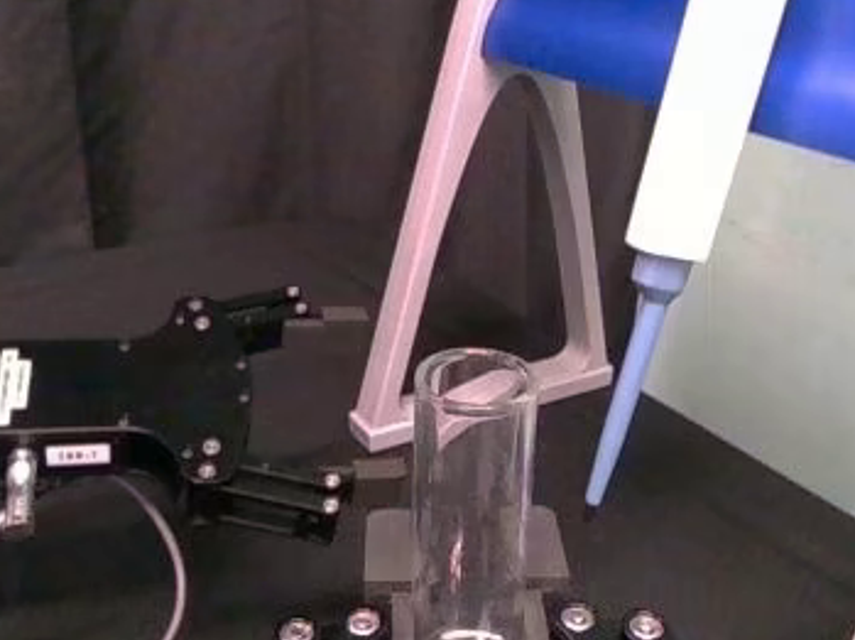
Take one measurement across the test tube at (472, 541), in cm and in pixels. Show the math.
Actual size ~ 1.6 cm
Edges: (414, 541), (522, 542)
Size in pixels = sqrt((522 - 414)**2 + (542 - 541)**2) = 108 px
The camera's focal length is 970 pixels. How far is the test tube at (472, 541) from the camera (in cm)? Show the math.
Distance from the camera = focal length * actual size / size in pixels = 970 * 1.6 / 108 = 14.4 cm
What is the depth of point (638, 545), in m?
0.46
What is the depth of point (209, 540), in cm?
44.2
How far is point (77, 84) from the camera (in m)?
0.72
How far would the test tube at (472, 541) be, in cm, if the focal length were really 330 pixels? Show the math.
Distance from the camera = focal length * actual size / size in pixels = 330 * 1.6 / 108 = 4.9 cm
